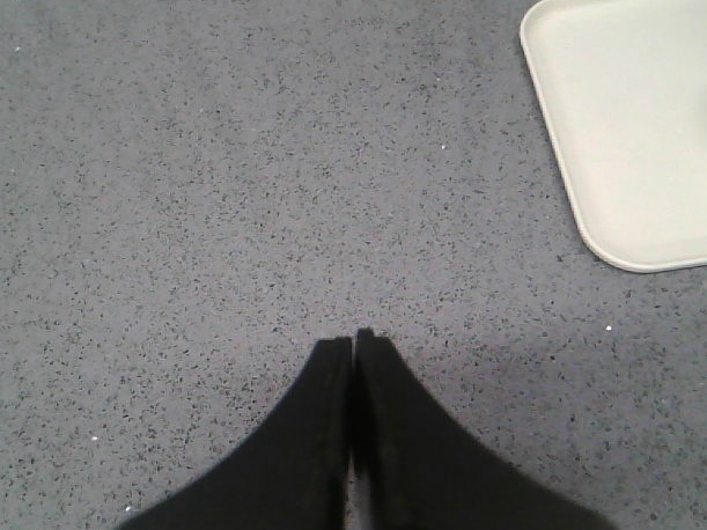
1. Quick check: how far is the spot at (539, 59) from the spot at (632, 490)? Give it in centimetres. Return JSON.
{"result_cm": 28.1}
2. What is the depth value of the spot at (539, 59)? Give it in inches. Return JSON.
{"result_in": 15.8}
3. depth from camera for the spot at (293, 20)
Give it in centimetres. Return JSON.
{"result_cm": 46.4}
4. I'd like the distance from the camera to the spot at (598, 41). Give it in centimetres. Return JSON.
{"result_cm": 39.9}
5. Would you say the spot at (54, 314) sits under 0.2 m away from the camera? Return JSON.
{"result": false}
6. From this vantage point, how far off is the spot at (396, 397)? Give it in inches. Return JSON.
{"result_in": 3.7}
